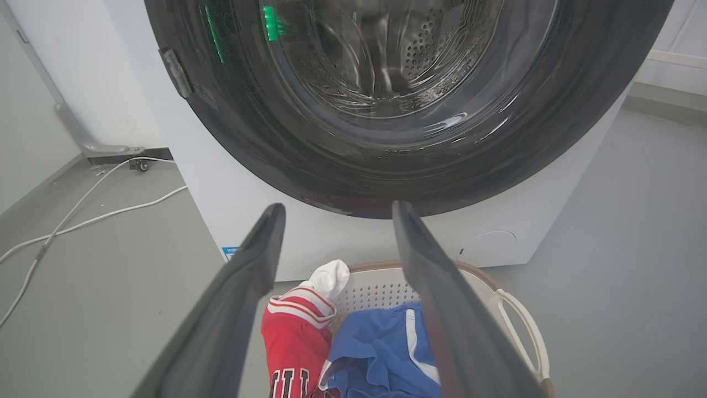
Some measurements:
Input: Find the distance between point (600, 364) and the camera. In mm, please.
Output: 433 millimetres
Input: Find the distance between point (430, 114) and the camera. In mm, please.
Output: 373 millimetres
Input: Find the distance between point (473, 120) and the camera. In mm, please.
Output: 353 millimetres
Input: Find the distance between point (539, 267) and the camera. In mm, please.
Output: 591 millimetres
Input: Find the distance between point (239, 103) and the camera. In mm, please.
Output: 294 millimetres
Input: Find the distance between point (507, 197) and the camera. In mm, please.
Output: 435 millimetres
